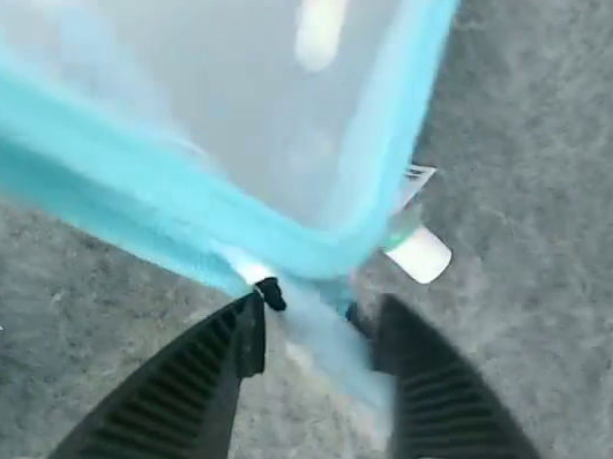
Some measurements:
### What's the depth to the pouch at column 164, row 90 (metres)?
0.215 metres.

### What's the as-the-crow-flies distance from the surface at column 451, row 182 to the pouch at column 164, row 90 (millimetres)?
129 millimetres.

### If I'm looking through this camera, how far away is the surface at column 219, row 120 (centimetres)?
21.9 centimetres.

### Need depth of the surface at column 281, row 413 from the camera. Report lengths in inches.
10.0 inches.

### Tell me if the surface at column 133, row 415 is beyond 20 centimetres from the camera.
No.

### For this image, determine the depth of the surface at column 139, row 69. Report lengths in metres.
0.211 metres.

